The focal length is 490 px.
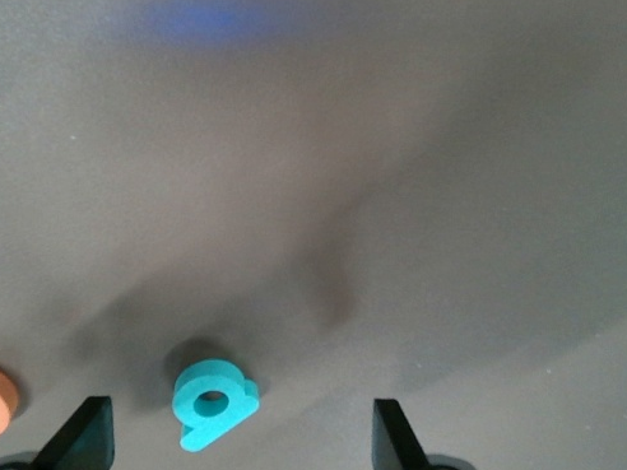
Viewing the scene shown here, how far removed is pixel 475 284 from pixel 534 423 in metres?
0.074

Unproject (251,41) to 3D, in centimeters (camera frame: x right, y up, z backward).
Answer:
(-1.5, 4.7, -11.8)

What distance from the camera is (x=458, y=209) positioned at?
148 mm

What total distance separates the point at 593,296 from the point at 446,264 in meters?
0.056

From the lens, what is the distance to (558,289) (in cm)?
16.7

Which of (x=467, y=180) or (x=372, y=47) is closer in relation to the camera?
(x=372, y=47)

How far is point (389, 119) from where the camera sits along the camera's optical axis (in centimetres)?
13.2

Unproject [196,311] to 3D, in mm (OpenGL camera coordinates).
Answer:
(-36, -23, -149)

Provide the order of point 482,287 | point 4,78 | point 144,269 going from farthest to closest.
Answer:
point 482,287 > point 144,269 > point 4,78

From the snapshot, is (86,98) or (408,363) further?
(408,363)

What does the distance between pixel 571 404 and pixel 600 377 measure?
0.049ft

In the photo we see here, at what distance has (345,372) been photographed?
0.553 feet

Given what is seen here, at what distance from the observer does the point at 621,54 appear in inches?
5.31

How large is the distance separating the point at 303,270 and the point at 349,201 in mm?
25

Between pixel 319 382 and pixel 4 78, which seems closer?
pixel 4 78

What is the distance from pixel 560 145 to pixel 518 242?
0.102ft

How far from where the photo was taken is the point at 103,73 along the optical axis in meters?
0.116

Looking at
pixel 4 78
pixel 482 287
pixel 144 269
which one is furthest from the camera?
pixel 482 287

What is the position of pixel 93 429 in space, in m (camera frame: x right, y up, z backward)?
(-0.061, -0.054, -0.132)

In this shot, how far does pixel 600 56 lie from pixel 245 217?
0.104 meters

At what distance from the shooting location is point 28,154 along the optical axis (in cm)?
12.1

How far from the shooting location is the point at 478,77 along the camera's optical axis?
131 millimetres

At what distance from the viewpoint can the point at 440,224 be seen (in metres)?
0.149
